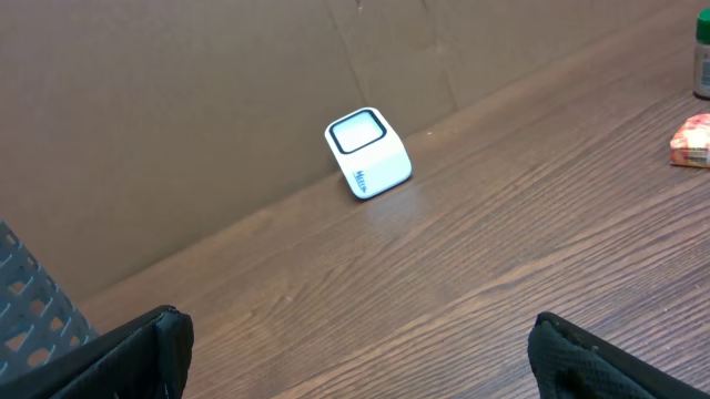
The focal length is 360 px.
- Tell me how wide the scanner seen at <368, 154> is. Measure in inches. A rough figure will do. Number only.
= 4
